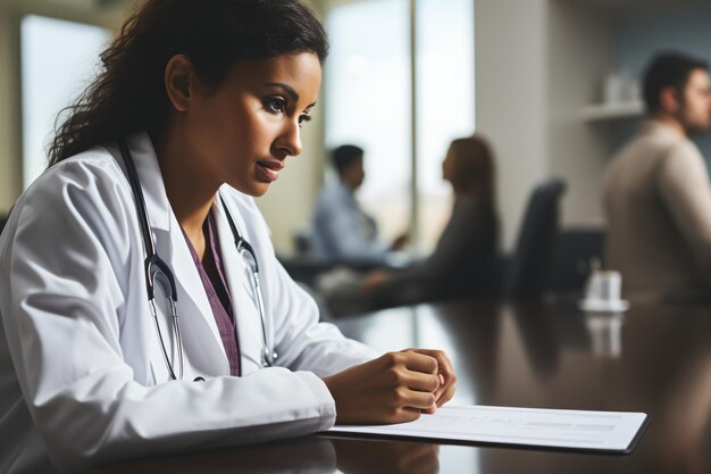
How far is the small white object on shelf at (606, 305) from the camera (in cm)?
206.1
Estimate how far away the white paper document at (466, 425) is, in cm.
76.1
